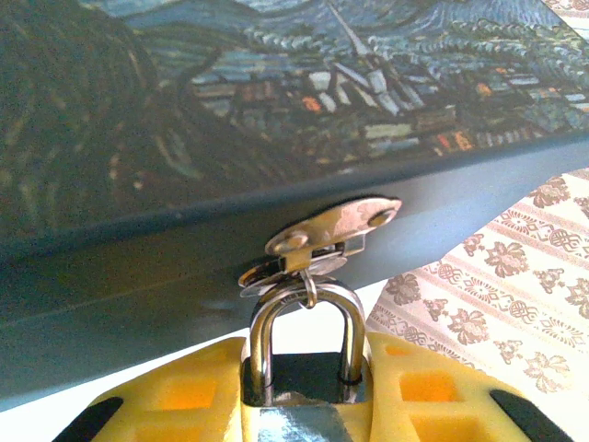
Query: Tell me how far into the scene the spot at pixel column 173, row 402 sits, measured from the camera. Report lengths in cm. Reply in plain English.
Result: The spot at pixel column 173, row 402 lies at roughly 7.2 cm from the camera.
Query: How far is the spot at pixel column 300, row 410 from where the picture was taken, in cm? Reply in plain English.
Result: The distance from the camera to the spot at pixel column 300, row 410 is 7.1 cm.
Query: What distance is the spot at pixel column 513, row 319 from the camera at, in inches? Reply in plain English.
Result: The spot at pixel column 513, row 319 sits 24.6 in from the camera.
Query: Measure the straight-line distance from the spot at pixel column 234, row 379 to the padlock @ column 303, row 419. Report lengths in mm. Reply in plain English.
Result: distance from the spot at pixel column 234, row 379 to the padlock @ column 303, row 419 is roughly 16 mm
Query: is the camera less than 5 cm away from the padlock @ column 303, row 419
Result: No
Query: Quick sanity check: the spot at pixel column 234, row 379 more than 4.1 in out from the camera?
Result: No
